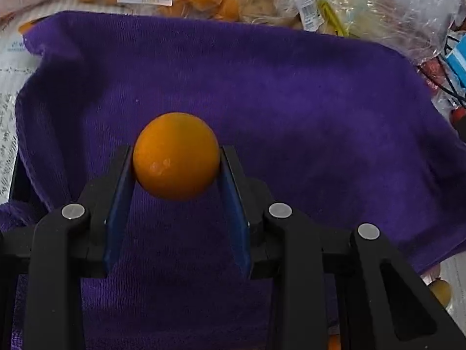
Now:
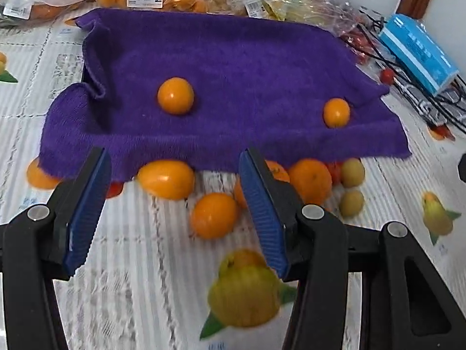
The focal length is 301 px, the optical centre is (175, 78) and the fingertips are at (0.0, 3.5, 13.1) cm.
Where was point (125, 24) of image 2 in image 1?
[110, 37]
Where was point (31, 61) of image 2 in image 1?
out of view
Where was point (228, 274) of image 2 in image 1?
out of view
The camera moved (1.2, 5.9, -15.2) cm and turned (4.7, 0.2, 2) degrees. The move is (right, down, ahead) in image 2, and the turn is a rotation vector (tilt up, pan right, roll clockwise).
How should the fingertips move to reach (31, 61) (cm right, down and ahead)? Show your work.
Same point in image 1: out of view, so can't triangulate
Depth by eye ≈ 32.4 cm
Right of the camera ≈ -16.9 cm
Down from the camera ≈ -1.9 cm
From the fingertips = (right, down, depth) - fingertips = (-16.9, -1.9, 32.4) - (0.0, 3.5, 13.1) = (-16.9, -5.4, 19.3) cm
Between the fingers? no
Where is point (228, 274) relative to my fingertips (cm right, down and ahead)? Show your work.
Same point in image 1: out of view, so can't triangulate
Depth by eye ≈ 17.7 cm
Right of the camera ≈ 3.8 cm
Down from the camera ≈ 13.8 cm
From the fingertips = (right, down, depth) - fingertips = (3.8, 13.8, 17.7) - (0.0, 3.5, 13.1) = (3.8, 10.3, 4.6) cm
Between the fingers? no
